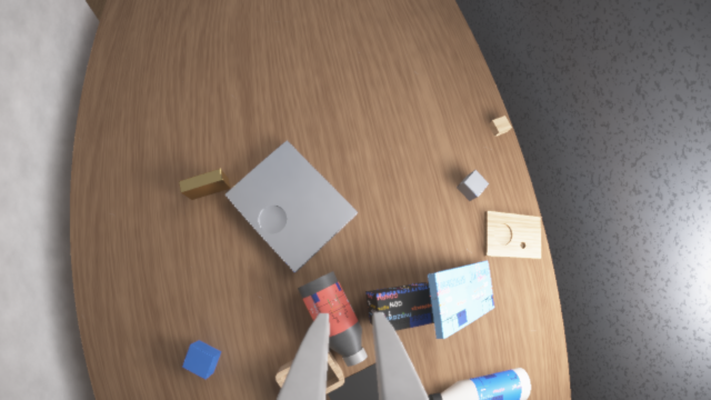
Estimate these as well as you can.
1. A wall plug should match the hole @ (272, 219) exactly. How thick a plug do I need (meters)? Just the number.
0.039
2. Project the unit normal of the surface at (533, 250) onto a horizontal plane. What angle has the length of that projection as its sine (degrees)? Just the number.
0
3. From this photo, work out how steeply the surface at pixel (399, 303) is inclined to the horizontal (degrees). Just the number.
0
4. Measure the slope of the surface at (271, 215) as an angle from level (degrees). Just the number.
0
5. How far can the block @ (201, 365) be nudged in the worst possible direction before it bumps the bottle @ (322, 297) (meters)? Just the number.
0.140
